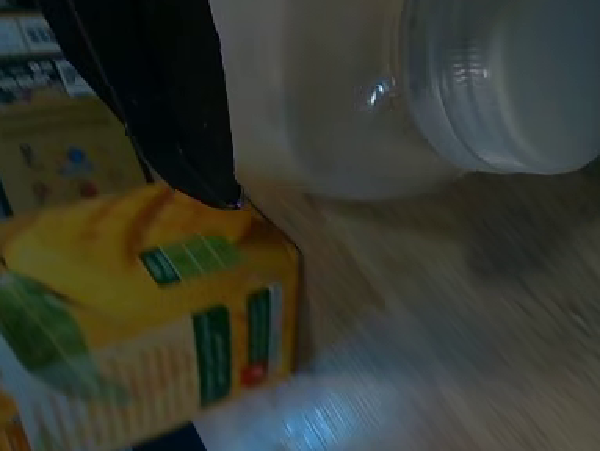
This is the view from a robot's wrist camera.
[INFO] the surface at (14, 401) behind the capped bottle near (455, 43) (depth) (centimetres): 11
[INFO] camera proximity the surface at (289, 295) vs the surface at (94, 16): surface at (94, 16)
[INFO] direct distance the surface at (174, 130)–the capped bottle near (455, 43) (centimetres): 4
[INFO] the surface at (3, 5)/the surface at (174, 130) farther from lens: surface at (3, 5)
